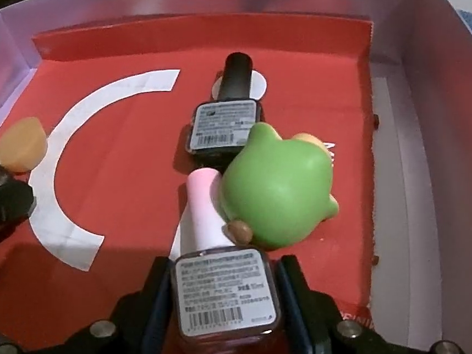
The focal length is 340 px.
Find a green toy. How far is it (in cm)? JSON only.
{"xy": [278, 195], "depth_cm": 11.5}
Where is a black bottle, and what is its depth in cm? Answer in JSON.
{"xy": [226, 124], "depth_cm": 15.1}
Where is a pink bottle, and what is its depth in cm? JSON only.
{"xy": [223, 283], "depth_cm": 10.2}
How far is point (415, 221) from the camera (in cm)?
13.1
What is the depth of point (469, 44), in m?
0.10
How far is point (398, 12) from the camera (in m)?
0.16
